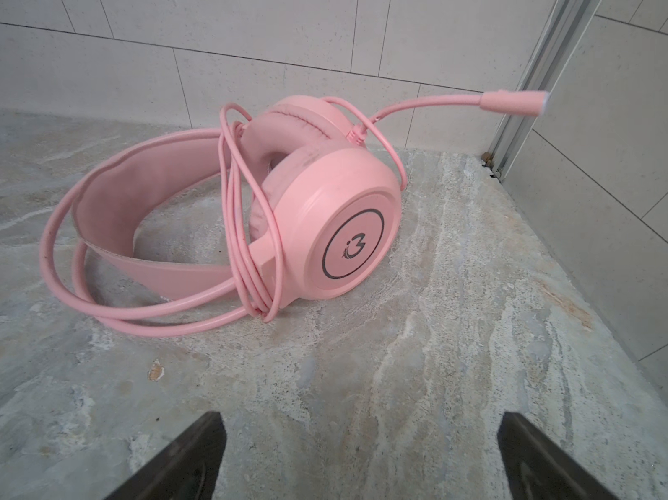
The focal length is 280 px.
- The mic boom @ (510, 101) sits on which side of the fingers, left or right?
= right
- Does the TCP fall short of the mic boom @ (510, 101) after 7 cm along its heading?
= yes
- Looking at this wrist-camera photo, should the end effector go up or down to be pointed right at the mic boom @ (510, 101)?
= up
